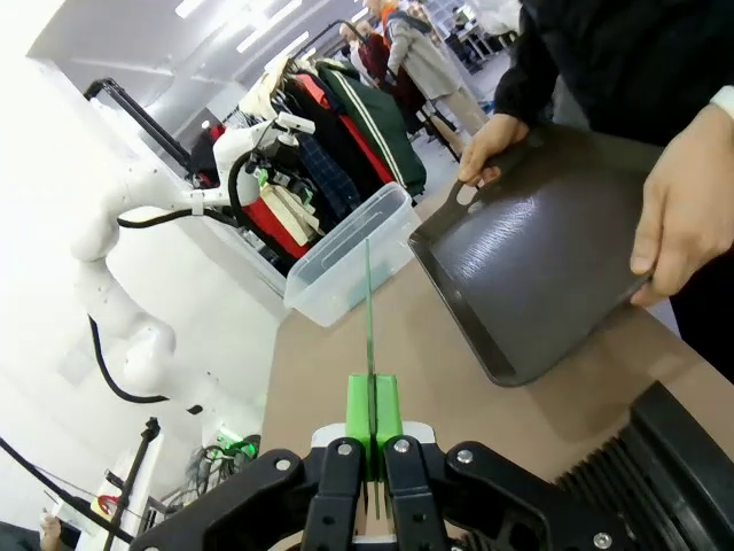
distance camera the spot at pixel (650, 444)
[cm] Just the number.
Answer:
24.2
So how far away from us is the spot at pixel (536, 302) in this picture in cm? Just the number.
Answer:
37.4
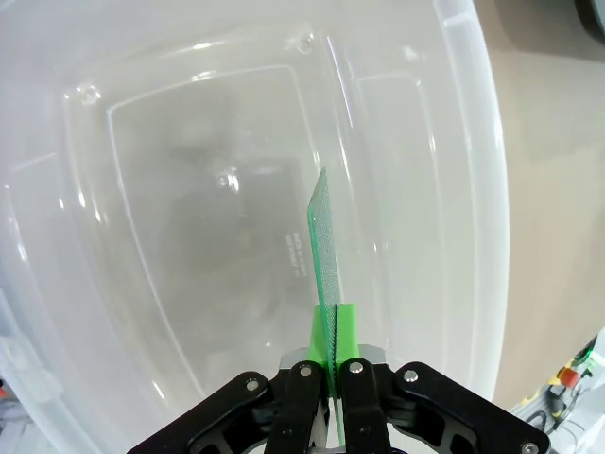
distance camera the spot at pixel (370, 51)
[cm] Just the number.
Answer:
17.0
So how far away from us is the spot at pixel (355, 24) in this picture in cm? Just the number.
Answer:
16.7
